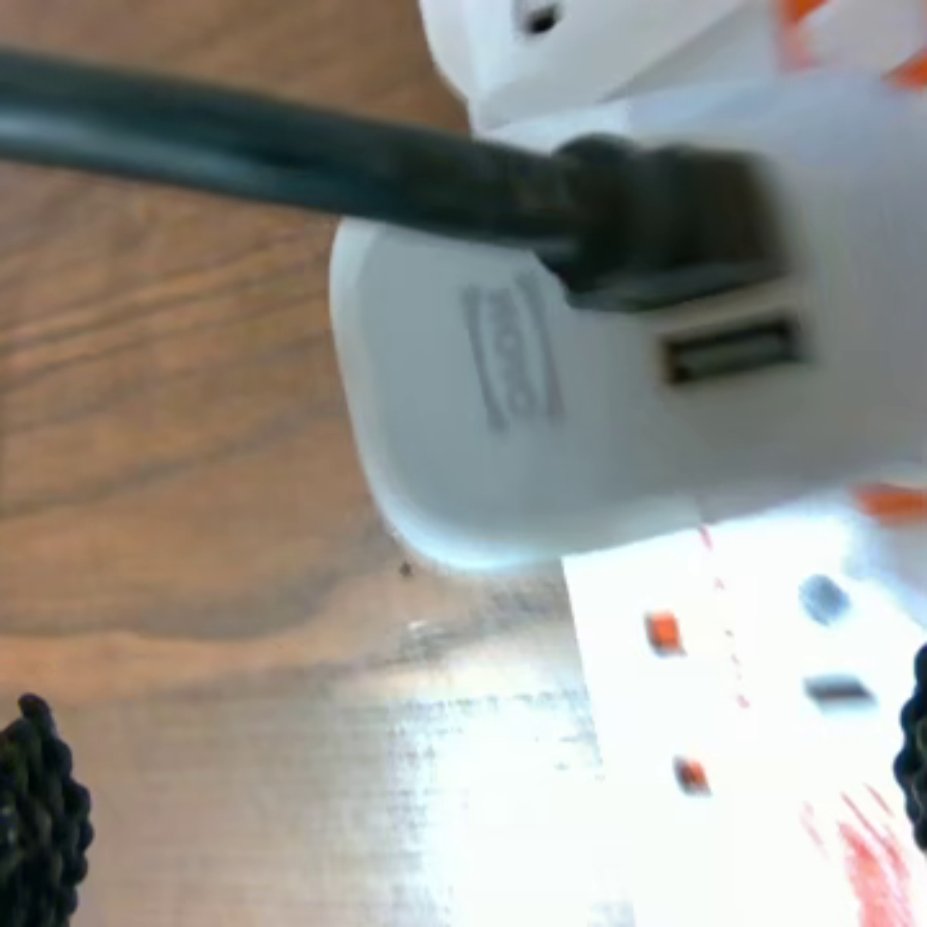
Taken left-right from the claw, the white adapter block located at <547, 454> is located 0.9 cm to the right.
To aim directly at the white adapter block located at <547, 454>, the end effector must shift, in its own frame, up.
